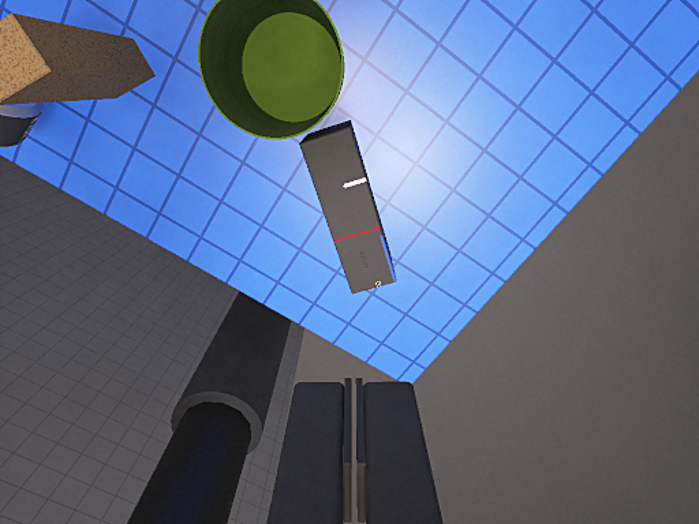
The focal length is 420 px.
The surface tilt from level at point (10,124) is 76°.
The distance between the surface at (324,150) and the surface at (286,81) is 3 inches.
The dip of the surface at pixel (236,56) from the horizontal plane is 85°.
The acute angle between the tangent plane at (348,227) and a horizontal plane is 0°.
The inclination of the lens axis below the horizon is 67°.
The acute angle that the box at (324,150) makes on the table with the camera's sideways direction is 72°.
